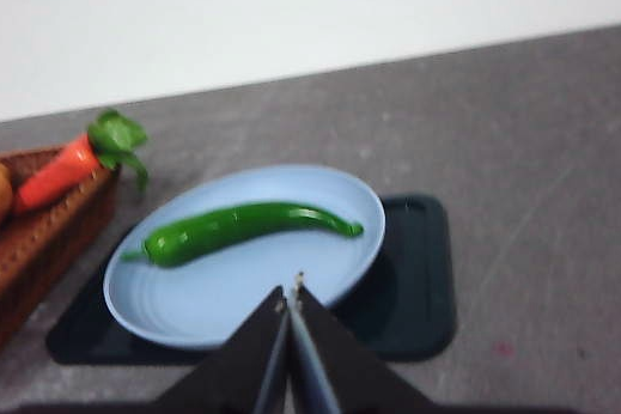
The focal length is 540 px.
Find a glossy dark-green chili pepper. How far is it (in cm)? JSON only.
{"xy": [238, 230], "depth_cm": 40.6}
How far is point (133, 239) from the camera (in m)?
0.421
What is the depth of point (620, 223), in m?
0.351
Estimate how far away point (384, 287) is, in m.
0.346
